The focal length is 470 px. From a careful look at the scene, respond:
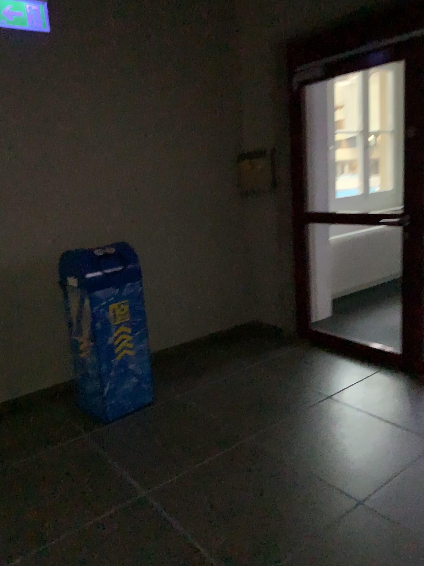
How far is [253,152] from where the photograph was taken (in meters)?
4.03

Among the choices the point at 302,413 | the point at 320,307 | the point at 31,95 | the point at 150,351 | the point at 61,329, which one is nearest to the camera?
the point at 302,413

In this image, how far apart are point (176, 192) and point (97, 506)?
2420 millimetres

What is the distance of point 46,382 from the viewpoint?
11.0 ft

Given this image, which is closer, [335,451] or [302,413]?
[335,451]

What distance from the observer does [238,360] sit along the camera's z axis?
146 inches

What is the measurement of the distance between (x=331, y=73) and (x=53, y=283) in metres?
2.49

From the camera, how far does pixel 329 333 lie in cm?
392

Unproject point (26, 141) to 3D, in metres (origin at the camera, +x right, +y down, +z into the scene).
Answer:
(-1.20, -0.88, 3.06)

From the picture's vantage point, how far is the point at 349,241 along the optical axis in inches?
189

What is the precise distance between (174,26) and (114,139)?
1.04 m

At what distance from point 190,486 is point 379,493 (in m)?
0.87

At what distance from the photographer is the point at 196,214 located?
13.0ft

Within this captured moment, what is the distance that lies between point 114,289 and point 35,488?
1136 millimetres

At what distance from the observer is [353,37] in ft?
10.4

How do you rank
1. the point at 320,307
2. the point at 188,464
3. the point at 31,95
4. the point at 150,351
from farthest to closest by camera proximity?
the point at 320,307 > the point at 150,351 > the point at 31,95 > the point at 188,464

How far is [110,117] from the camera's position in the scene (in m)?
3.39

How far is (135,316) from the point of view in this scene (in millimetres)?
2930

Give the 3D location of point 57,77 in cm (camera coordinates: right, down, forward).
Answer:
(-103, -133, 313)

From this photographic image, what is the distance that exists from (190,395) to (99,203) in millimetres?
1522

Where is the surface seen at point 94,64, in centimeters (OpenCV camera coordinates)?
(-81, -148, 327)

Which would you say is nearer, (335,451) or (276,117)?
(335,451)
